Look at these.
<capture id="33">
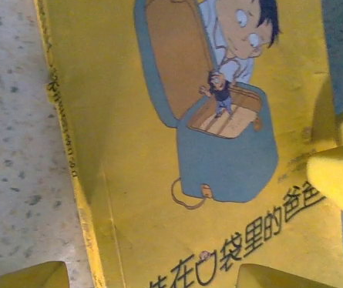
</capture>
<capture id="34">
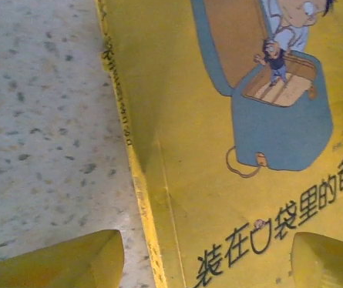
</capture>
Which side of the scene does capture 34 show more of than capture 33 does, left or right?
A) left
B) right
A
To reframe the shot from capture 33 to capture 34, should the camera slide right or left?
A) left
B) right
A
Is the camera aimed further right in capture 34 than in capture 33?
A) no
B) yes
A
